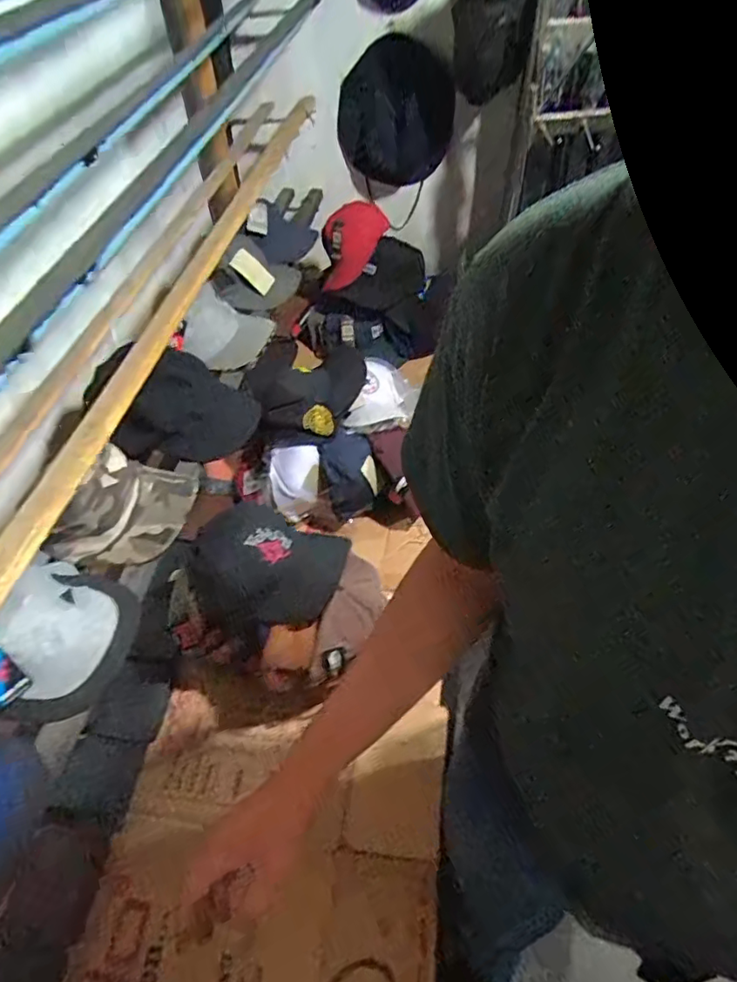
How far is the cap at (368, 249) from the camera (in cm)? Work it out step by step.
Edge pixels: (372, 202), (372, 312)
Real size ≈ 24.9 cm
Size in the image = 312 − 202 = 110 px
Focal length ≈ 570 px
Depth = focal length × real size ÷ size in the image = 570 × 24.9 ÷ 110 = 129.0 cm
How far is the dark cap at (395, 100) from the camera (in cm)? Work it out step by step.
Edge pixels: (395, 32), (395, 188)
Real size ≈ 39.0 cm
Size in the image = 188 − 32 = 156 px
Depth = focal length × real size ÷ size in the image = 570 × 39.0 ÷ 156 = 142.5 cm
